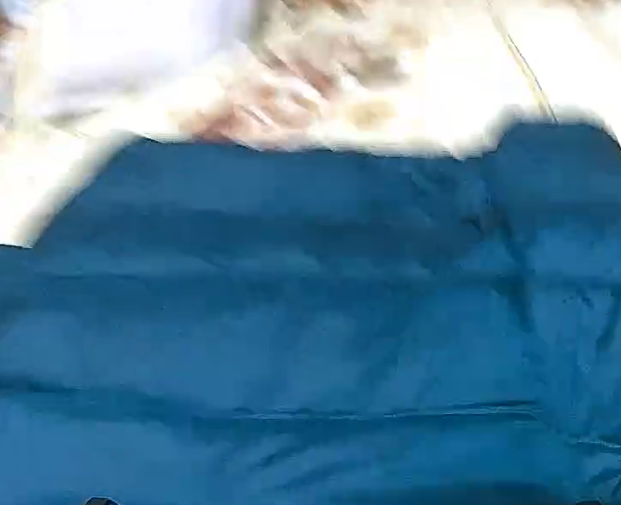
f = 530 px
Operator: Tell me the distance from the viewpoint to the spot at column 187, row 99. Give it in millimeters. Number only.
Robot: 662
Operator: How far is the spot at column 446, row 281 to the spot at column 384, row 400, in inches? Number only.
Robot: 2.1
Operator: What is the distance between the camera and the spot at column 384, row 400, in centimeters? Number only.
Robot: 15.6
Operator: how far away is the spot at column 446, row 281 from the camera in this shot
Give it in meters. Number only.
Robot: 0.186
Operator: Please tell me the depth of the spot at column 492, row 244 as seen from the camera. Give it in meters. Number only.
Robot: 0.198
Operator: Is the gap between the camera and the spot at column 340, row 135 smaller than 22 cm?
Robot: Nope.
